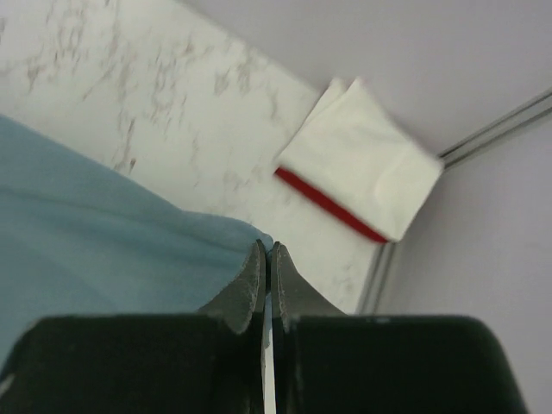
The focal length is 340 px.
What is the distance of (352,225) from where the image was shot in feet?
1.83

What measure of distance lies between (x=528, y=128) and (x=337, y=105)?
29.2 cm

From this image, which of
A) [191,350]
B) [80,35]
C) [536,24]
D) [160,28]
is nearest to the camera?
[191,350]

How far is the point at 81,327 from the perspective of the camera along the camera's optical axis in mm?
34

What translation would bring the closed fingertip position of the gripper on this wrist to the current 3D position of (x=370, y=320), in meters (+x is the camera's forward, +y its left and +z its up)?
(-0.115, -0.012, 0.009)

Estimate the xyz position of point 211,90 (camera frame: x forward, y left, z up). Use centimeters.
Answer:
(56.9, 10.6, 19.8)

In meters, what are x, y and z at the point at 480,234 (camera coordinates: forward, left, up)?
(0.481, -0.297, -0.038)

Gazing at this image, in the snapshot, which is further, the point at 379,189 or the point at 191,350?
the point at 379,189

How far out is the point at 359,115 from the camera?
0.59m

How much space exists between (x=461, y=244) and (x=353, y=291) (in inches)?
7.01

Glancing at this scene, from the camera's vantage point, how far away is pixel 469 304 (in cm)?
43.3

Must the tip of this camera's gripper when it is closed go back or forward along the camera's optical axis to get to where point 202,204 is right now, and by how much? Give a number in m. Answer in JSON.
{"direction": "forward", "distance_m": 0.350}

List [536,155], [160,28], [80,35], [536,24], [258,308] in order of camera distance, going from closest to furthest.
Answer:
[258,308] → [536,24] → [536,155] → [80,35] → [160,28]

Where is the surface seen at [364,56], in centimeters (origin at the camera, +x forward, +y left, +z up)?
(55.6, -14.9, 25.1)

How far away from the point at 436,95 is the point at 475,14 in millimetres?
136

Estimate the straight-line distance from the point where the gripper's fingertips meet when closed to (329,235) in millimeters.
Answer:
420

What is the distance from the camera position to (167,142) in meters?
0.51

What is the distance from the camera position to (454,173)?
612 mm

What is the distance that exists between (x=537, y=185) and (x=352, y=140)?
262 millimetres

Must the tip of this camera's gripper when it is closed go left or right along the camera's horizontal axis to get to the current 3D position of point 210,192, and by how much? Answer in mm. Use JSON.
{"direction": "left", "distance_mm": 94}

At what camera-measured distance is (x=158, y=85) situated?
0.54 m

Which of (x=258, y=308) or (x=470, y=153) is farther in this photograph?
(x=470, y=153)

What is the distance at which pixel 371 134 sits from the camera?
58.0 centimetres

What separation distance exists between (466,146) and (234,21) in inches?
18.61

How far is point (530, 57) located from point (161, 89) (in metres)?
0.54

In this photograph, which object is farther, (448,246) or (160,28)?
(160,28)

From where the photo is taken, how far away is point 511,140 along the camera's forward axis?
526 mm
